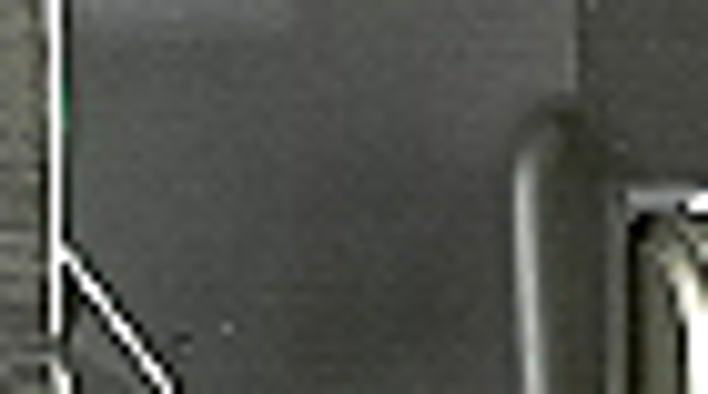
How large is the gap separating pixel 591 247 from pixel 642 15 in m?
0.147

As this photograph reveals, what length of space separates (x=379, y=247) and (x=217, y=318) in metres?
0.073

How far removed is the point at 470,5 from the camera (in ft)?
1.378

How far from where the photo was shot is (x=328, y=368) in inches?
15.21

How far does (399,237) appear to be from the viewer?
39.7 centimetres

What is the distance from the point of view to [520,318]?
393mm

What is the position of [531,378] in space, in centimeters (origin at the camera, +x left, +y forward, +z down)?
(-7.7, 38.8, 8.0)

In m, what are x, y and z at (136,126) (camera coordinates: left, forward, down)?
(0.086, 0.397, -0.028)

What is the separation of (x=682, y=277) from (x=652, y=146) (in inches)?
4.94

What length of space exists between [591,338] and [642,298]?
0.029 metres

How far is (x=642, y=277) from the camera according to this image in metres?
0.367

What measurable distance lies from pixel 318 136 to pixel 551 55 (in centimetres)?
11.4

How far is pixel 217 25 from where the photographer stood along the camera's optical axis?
0.406 meters

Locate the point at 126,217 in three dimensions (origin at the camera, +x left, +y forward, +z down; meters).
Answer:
(0.090, 0.392, 0.009)

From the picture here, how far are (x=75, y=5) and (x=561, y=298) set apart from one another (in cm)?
23.4

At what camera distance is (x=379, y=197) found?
0.400m

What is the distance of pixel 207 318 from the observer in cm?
38.7

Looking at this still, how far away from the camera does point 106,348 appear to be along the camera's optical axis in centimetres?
39.6
